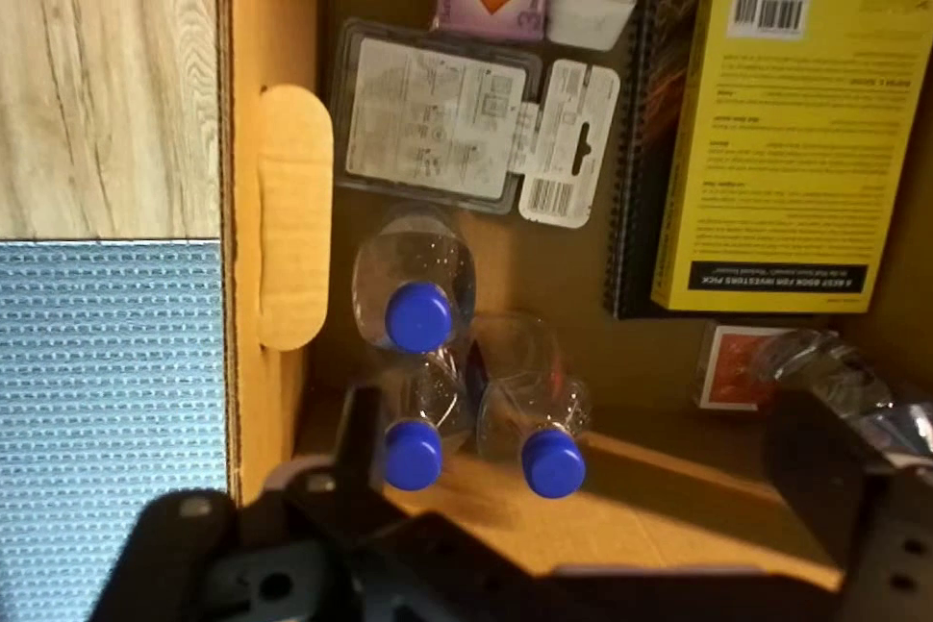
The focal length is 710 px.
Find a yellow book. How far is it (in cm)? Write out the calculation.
Pixel: (789, 163)
Endpoints: (678, 133), (901, 171)
Size in pixels = sqrt((901 - 678)^2 + (171 - 133)^2) = 226 px
True size ≈ 14.4 cm
Distance from the camera = focal length * true size / size in pixels = 710 * 14.4 / 226 = 45.2 cm
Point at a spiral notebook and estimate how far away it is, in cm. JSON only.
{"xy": [634, 191], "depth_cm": 47.7}
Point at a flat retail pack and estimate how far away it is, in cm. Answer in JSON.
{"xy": [439, 116], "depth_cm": 43.7}
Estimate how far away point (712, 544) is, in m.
0.348
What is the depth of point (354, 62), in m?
0.416
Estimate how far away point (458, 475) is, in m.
0.420
